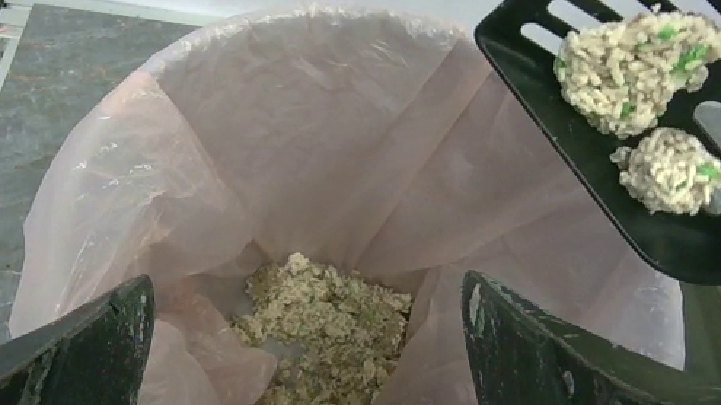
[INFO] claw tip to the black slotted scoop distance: 13.2cm.
